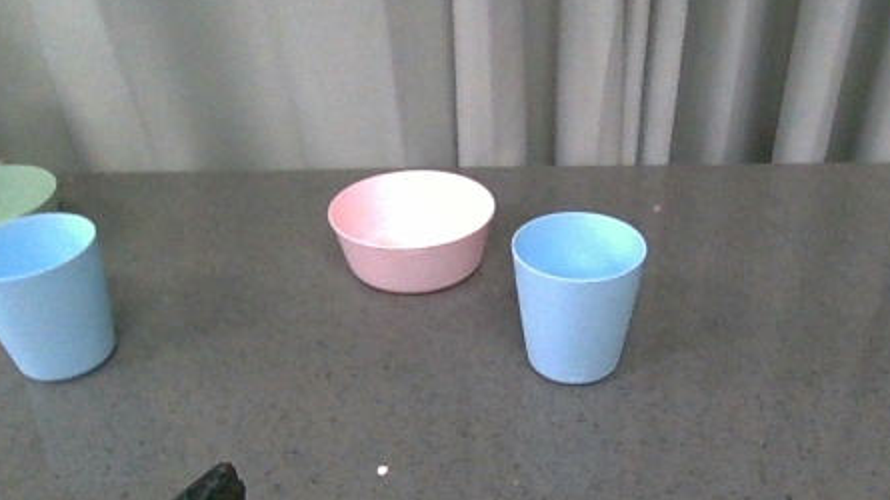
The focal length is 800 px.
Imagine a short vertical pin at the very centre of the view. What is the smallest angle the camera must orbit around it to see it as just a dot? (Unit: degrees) 60 deg
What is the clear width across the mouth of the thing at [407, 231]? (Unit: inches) 4.6 inches
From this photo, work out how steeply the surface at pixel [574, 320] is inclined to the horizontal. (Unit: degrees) 81 deg
